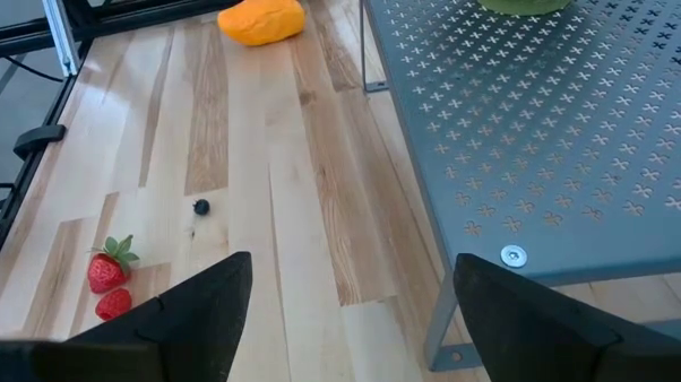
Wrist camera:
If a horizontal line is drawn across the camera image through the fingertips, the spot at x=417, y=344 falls below it.
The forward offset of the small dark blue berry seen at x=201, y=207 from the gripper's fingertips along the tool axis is 23.6 cm.
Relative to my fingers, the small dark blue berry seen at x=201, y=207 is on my left.
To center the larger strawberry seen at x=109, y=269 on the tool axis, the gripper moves 18.6 cm left and 10.0 cm down.
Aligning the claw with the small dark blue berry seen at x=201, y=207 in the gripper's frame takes 12.6 cm left and 7.1 cm down.
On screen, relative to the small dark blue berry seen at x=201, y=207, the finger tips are lower.
